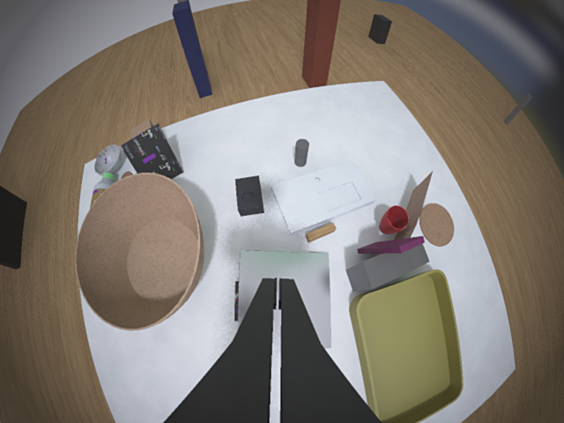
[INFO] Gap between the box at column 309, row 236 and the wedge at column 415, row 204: 12.4cm
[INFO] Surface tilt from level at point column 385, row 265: 0°
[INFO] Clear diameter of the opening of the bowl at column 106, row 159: 8.5cm
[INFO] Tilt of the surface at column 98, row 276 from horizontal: 73°
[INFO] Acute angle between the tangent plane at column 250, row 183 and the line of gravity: 90°
